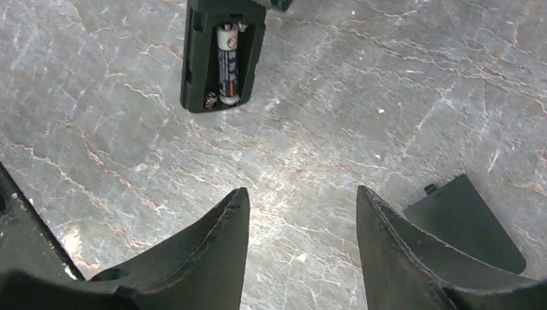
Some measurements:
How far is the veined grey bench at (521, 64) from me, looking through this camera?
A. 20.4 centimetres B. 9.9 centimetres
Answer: A
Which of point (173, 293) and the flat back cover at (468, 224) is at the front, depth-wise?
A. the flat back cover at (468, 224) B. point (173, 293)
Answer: B
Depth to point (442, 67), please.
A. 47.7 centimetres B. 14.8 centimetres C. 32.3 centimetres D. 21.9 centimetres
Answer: D
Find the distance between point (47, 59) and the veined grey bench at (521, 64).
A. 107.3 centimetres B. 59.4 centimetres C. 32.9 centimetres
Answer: C
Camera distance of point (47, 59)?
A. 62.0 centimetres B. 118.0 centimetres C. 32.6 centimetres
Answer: C
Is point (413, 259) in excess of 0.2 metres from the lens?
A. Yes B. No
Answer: B
